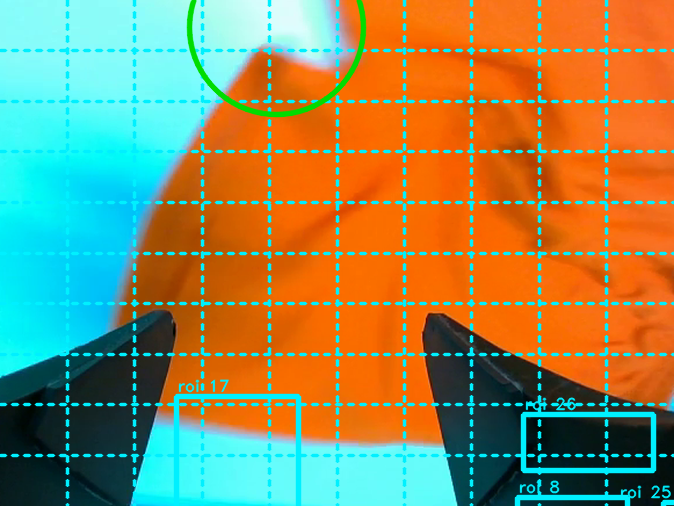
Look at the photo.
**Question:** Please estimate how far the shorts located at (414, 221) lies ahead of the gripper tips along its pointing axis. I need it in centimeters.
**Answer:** 14.2 centimeters

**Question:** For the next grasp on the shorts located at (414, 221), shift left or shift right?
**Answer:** right

